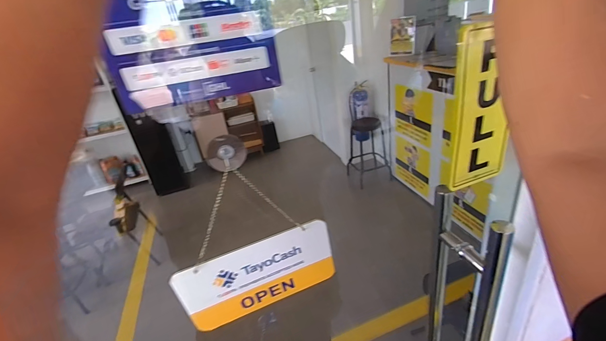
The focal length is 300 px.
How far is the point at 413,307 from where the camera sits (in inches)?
60.67

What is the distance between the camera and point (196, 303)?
39.1 cm

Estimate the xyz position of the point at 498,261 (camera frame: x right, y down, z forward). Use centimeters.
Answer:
(30.0, 14.0, 44.0)

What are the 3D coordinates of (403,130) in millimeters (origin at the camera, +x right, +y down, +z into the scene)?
(901, -355, 2598)

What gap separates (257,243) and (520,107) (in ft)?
1.047

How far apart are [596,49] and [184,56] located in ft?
1.068

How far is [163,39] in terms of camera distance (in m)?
0.271

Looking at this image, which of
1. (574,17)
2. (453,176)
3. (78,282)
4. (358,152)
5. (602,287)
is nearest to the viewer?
(602,287)

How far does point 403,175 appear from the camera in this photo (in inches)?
109.35

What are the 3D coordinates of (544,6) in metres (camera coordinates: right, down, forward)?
(0.184, -0.125, 0.217)

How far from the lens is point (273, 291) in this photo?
429mm

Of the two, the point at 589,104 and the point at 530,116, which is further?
the point at 530,116

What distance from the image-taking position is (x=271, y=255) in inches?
15.84

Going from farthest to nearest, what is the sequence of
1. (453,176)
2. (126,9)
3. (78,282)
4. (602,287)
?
(78,282)
(453,176)
(126,9)
(602,287)

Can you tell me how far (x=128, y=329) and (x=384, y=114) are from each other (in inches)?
101.55

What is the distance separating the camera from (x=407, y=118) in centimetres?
254.8

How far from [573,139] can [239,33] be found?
0.289 metres

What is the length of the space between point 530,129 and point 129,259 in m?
2.782

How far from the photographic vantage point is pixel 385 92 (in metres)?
2.734

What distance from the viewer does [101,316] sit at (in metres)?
2.112

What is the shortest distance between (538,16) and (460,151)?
0.213 m

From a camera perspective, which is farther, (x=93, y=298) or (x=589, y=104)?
(x=93, y=298)

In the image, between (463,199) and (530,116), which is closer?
(530,116)
